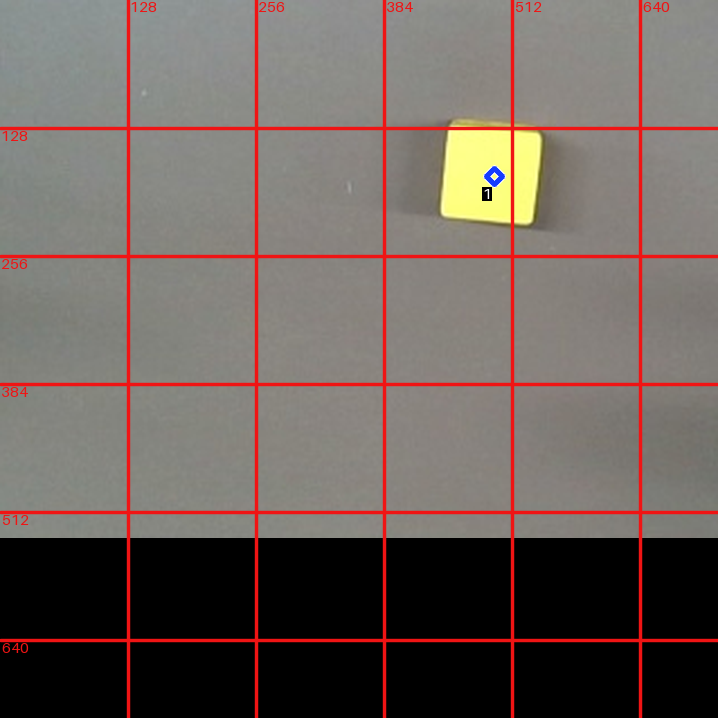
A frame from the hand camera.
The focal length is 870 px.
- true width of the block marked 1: 5.3 centimetres
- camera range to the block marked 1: 46.0 centimetres
